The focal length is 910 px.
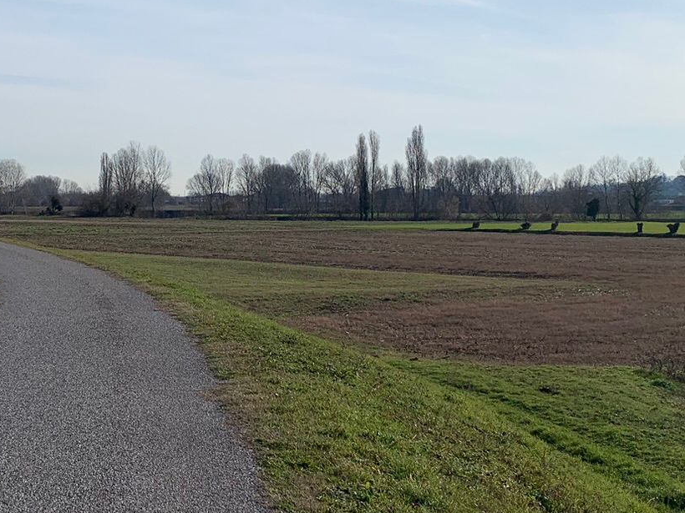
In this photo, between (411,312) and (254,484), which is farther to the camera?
(411,312)

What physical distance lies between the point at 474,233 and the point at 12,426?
70371 millimetres

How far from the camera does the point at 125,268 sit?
2905cm

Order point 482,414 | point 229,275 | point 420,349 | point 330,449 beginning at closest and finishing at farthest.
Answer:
point 330,449 < point 482,414 < point 420,349 < point 229,275

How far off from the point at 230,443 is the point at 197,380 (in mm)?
2932

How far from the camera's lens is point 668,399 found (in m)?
20.1

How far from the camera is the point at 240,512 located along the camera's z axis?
7363 millimetres

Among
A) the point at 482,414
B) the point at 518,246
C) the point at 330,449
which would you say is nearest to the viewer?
the point at 330,449

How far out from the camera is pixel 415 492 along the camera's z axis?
29.5 feet

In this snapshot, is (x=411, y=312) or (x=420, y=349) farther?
(x=411, y=312)

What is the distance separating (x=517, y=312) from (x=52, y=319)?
18002 millimetres

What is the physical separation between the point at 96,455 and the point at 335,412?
3792 mm

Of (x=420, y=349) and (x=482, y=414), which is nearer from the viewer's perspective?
(x=482, y=414)

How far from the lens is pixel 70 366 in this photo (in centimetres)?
1240

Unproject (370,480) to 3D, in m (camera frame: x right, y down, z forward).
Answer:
(0.23, 2.18, 8.98)

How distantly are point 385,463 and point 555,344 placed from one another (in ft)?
52.9

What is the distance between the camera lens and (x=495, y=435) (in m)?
14.0

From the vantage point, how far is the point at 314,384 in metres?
13.1

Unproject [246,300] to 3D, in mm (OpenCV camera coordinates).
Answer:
(-3106, 1417, 28504)

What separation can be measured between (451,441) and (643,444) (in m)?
5.83

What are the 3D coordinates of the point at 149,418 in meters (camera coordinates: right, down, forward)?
(-2.18, 1.84, 10.06)

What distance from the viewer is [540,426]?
1706cm

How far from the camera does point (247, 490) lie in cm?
795
